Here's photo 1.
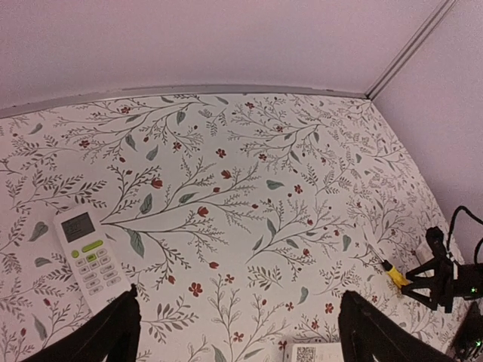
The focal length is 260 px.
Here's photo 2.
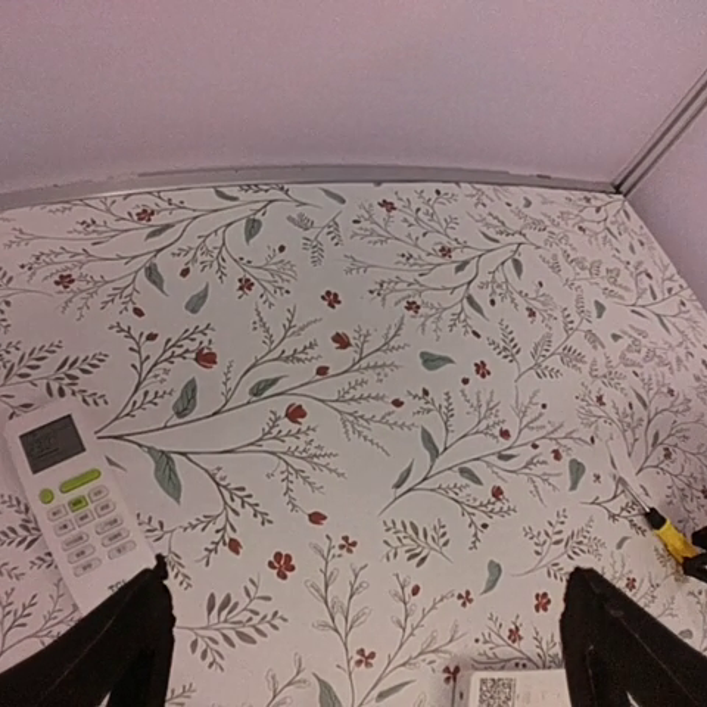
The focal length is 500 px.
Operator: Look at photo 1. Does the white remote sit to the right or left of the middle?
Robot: left
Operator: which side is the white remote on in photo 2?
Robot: left
